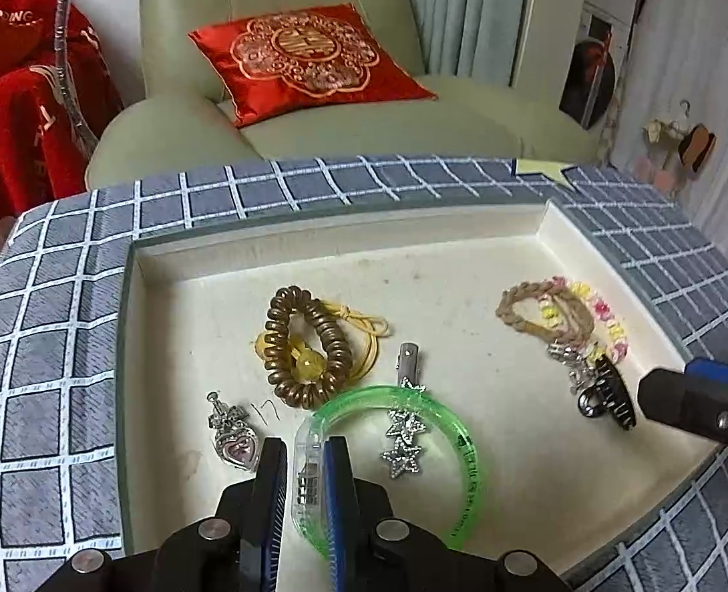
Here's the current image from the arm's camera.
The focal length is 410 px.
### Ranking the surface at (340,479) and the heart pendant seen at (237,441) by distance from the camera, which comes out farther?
heart pendant seen at (237,441)

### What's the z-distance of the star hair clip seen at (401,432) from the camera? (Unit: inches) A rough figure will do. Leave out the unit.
7

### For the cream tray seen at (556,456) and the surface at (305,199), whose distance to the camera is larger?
surface at (305,199)

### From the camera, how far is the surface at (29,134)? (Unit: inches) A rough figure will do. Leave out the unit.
19

